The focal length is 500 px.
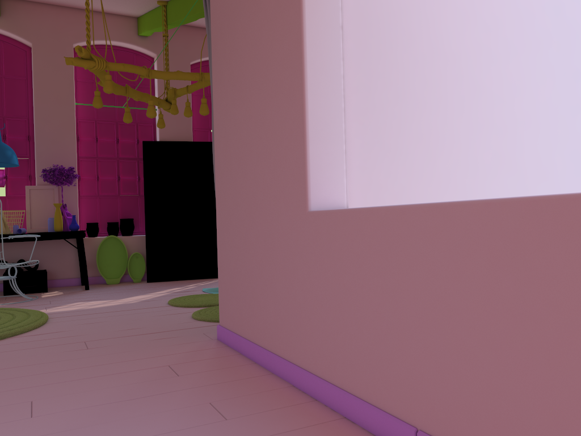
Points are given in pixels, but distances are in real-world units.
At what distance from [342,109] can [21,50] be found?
6.63m

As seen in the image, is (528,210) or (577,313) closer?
(577,313)

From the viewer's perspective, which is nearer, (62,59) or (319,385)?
(319,385)

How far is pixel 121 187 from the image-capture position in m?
7.99

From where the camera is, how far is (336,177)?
260cm

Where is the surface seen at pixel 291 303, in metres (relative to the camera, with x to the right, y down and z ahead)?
(0.00, 0.43, 2.71)

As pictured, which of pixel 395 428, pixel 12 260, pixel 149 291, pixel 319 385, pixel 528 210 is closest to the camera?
pixel 528 210

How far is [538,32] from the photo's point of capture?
343 centimetres

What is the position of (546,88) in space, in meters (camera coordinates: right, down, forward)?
(1.76, -0.93, 3.47)

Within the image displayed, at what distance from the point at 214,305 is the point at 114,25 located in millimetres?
5004

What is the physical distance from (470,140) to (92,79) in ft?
21.3

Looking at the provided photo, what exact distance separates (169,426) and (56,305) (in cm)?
401

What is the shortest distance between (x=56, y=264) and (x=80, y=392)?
5222 mm

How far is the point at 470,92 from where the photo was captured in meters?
3.14

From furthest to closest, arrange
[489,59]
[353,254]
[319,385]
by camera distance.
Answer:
[489,59]
[319,385]
[353,254]

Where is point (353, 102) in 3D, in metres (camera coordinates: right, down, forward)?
(0.34, -0.66, 2.74)

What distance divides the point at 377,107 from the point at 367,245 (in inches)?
41.6

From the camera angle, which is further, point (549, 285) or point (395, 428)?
point (395, 428)

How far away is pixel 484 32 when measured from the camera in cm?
320

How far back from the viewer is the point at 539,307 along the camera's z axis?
1.38m

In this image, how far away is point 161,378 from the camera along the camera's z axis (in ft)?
9.40

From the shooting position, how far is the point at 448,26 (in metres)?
3.06

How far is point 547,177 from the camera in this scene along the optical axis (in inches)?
137
